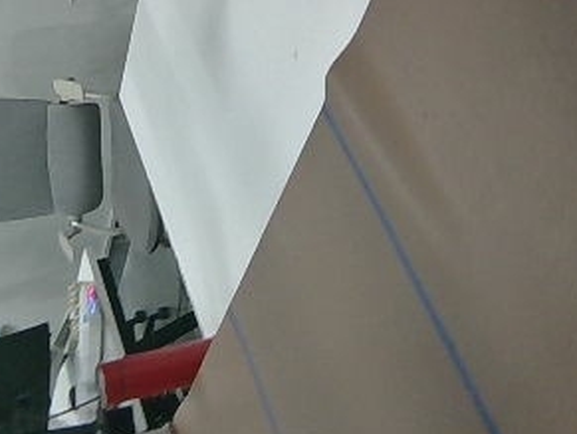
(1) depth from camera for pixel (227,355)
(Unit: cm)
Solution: 123.9
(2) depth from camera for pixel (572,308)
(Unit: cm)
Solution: 64.0
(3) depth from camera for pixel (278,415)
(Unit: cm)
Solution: 112.0
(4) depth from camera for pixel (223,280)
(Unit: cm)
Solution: 149.0
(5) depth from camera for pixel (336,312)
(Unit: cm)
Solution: 94.6
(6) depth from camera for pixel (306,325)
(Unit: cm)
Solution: 101.3
